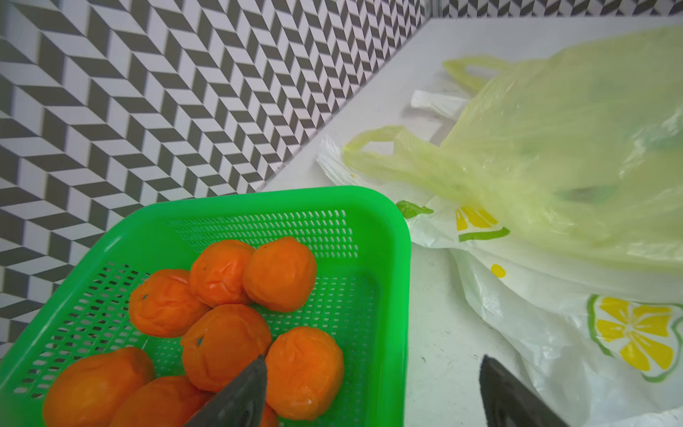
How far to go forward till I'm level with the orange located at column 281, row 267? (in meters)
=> roughly 0.125 meters
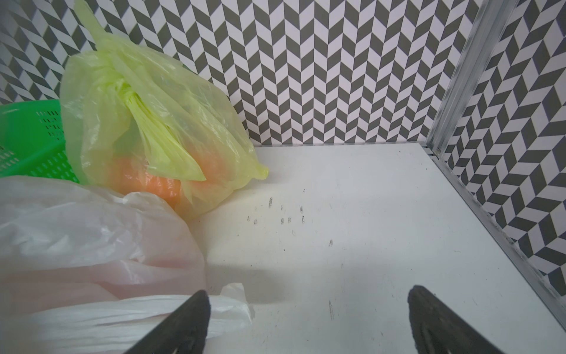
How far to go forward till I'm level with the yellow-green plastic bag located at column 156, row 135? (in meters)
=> roughly 0.141 meters
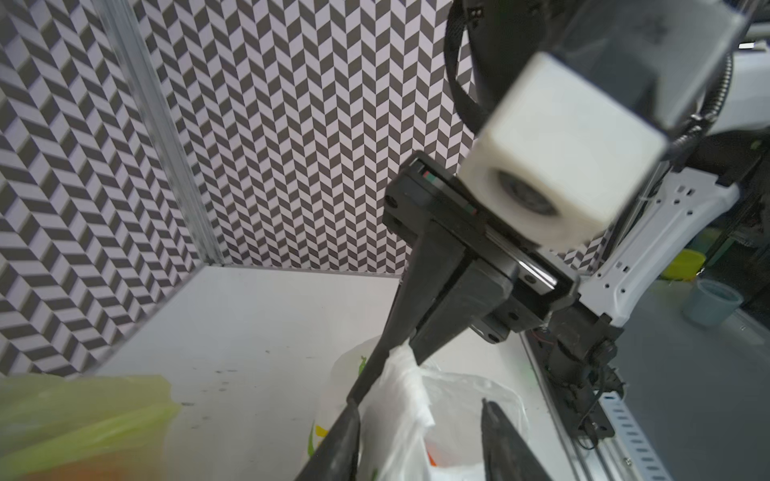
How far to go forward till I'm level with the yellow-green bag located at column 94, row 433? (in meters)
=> roughly 0.081 meters
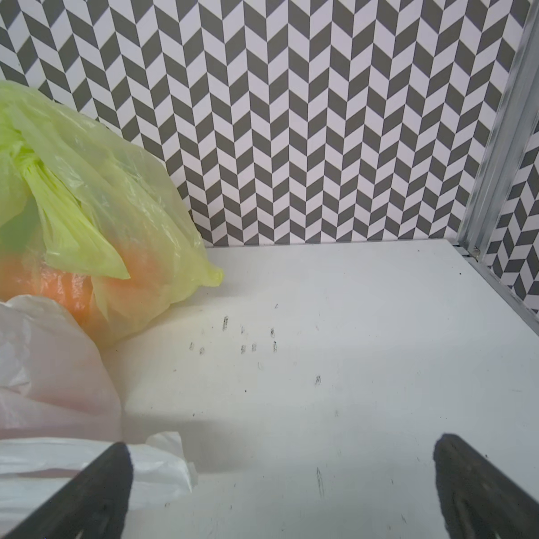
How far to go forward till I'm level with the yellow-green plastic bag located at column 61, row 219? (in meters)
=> roughly 0.147 meters
